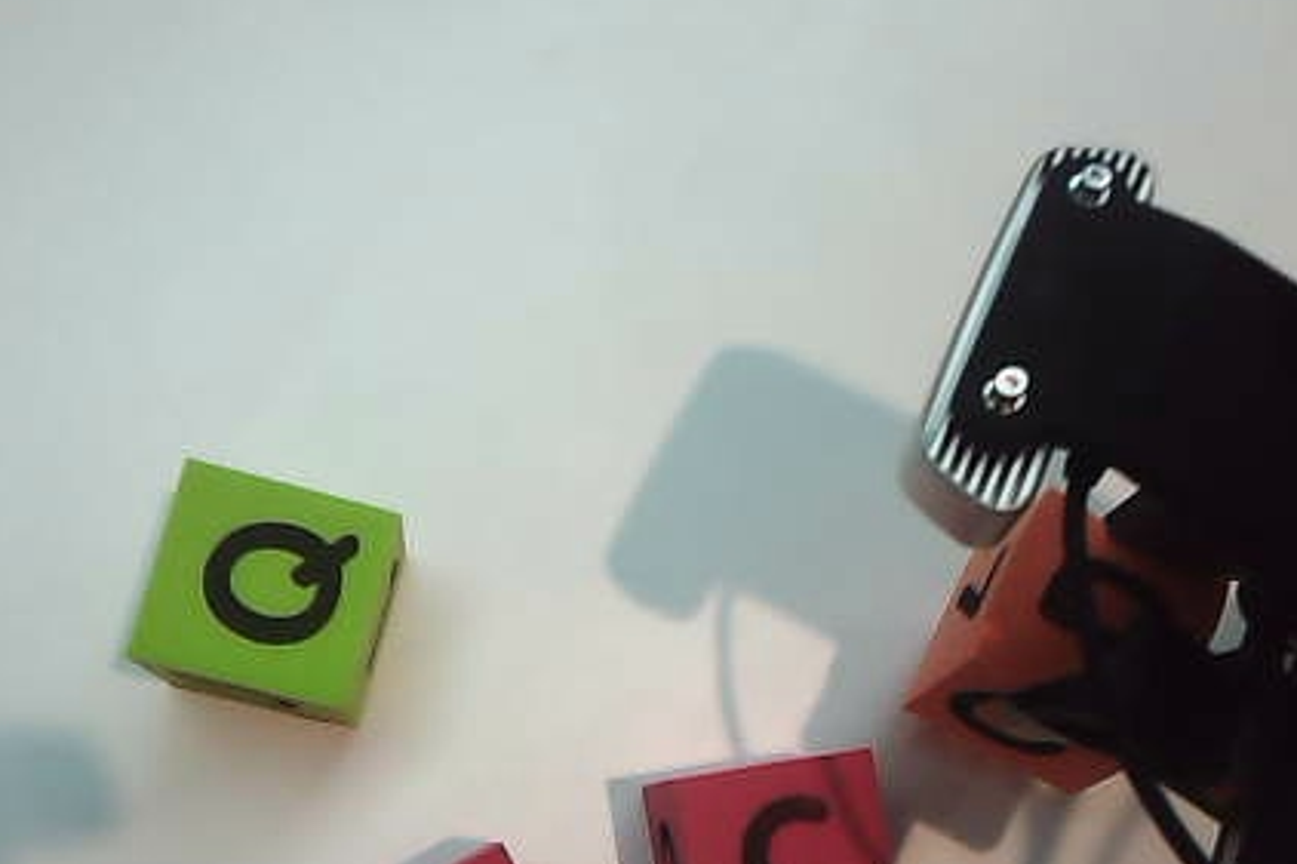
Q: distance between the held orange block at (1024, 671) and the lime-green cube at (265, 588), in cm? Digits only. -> 17.8
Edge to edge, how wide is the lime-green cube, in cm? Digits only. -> 5.5
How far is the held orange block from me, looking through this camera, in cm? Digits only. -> 32.3
